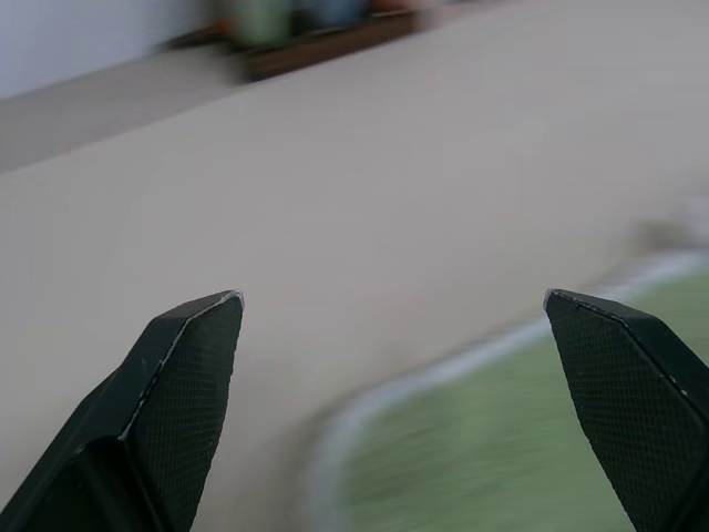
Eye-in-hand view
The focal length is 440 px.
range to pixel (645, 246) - 0.200 metres
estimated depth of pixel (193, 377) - 0.072 metres
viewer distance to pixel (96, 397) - 0.061 metres
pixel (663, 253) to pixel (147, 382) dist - 0.218 metres
